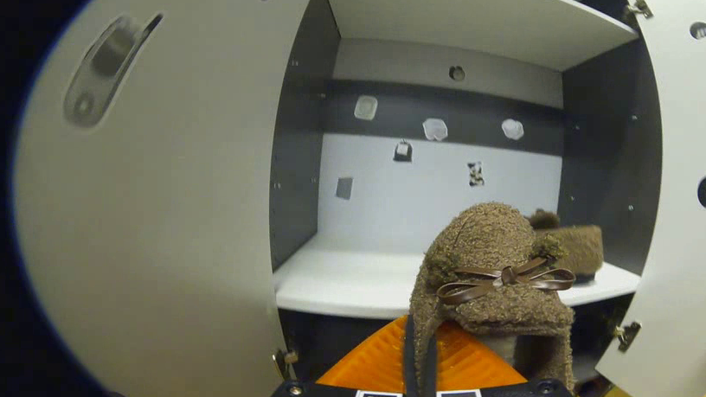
**Tell me which of the brown fuzzy slipper near (494, 277) and the spot at pixel (415, 35) is more distant from the lens.**
The spot at pixel (415, 35).

**Depth of the spot at pixel (640, 257) from the viewer? A rough figure will do.**
0.21 m.

**Could you figure out which of the spot at pixel (310, 48) and the spot at pixel (502, 41) is farther away?**
The spot at pixel (502, 41).

**hey which is further back, the spot at pixel (291, 7) or the spot at pixel (349, 293)**
The spot at pixel (349, 293).

**Depth of the spot at pixel (251, 375) from the viewer? A rough figure will do.**
0.17 m.

**If you measured straight from the spot at pixel (640, 257) to the brown fuzzy slipper near (494, 277) with a ruler, what would you get? A rough figure will do.**
0.32 m.

